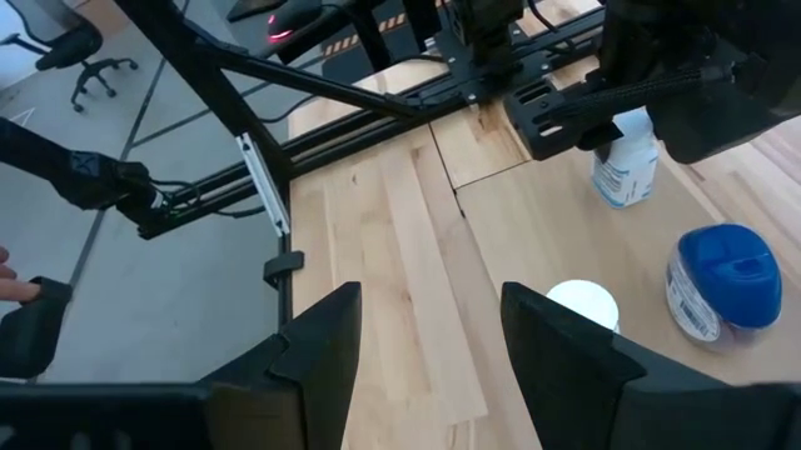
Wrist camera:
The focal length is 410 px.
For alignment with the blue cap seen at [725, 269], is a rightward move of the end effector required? Yep.
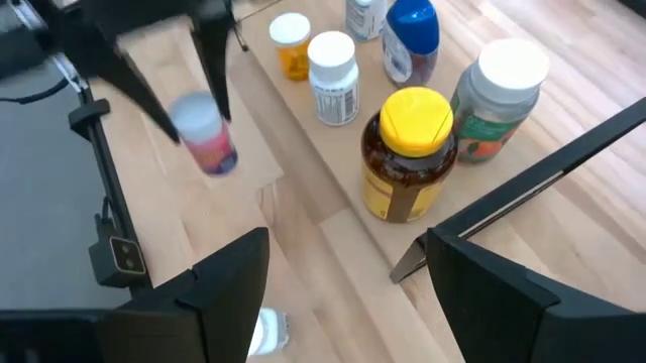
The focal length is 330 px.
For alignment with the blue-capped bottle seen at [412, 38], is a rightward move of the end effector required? Yep.
